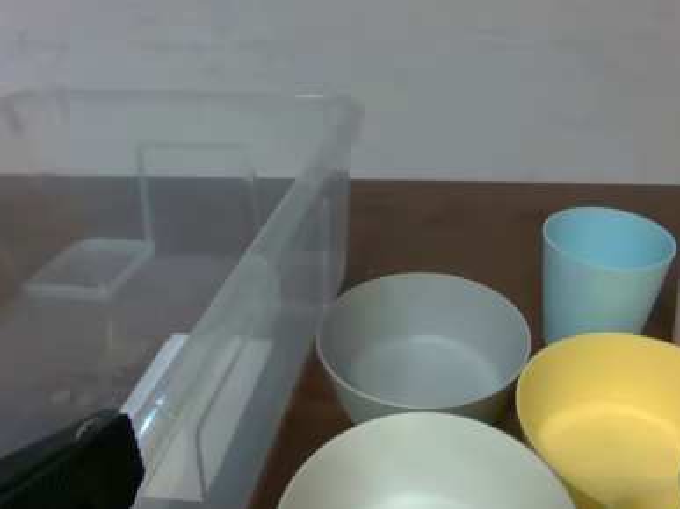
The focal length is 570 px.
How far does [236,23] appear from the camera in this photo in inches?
21.98

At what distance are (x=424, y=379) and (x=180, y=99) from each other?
0.894ft

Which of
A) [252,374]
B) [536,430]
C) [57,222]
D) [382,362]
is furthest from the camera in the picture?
[57,222]

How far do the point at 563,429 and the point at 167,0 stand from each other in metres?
0.509

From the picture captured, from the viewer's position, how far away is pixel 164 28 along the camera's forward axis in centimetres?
57.3

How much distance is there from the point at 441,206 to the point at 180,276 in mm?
252

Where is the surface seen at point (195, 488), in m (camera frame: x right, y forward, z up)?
(-0.053, 0.218, -0.087)

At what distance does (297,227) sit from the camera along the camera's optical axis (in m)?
0.263

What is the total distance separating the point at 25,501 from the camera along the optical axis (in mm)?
74

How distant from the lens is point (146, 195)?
480mm

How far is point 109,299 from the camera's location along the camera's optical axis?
450 millimetres

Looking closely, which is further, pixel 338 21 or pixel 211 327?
pixel 338 21

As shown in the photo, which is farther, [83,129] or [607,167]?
[607,167]

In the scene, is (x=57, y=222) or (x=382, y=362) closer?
(x=382, y=362)

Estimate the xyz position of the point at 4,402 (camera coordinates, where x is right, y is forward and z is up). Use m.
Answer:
(-0.200, 0.365, -0.089)

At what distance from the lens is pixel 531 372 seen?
0.289m

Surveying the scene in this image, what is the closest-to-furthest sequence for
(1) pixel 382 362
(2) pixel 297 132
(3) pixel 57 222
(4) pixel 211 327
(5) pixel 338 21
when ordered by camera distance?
(4) pixel 211 327 < (1) pixel 382 362 < (2) pixel 297 132 < (3) pixel 57 222 < (5) pixel 338 21

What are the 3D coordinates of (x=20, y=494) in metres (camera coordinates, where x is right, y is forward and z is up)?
(-0.039, 0.073, -0.029)

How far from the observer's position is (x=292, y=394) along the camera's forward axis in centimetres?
35.2

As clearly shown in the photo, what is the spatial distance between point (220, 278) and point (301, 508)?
25.1 cm

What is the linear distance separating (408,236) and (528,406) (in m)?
0.245

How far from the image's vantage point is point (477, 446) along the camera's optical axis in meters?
0.255

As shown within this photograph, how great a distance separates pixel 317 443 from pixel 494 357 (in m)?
0.120
